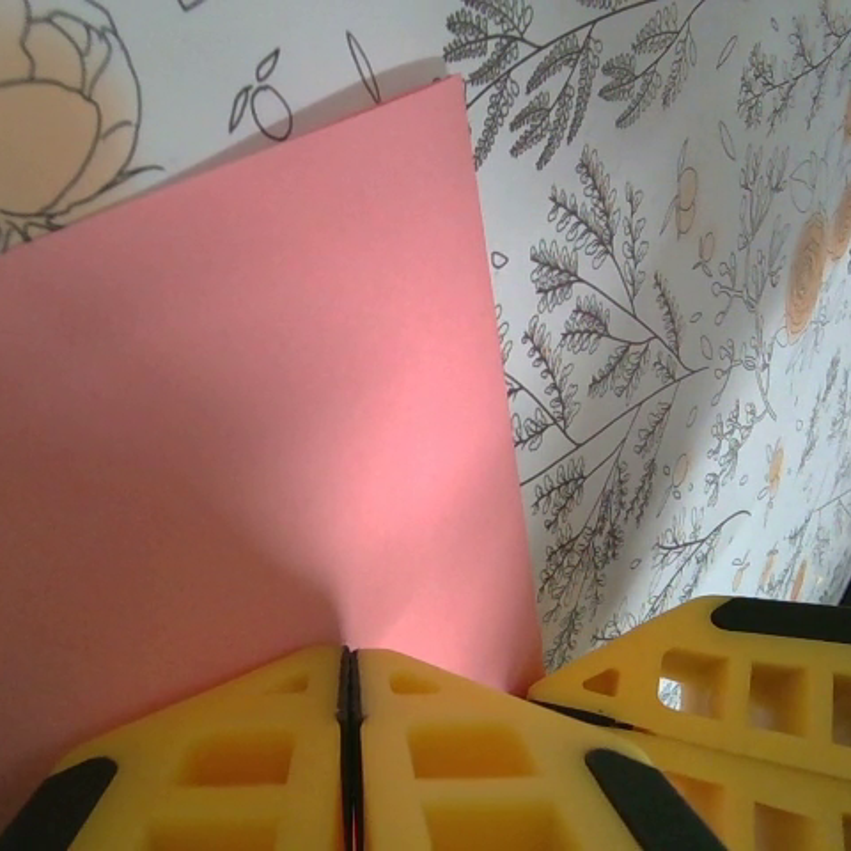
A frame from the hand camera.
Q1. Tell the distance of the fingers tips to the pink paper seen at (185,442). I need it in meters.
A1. 0.044

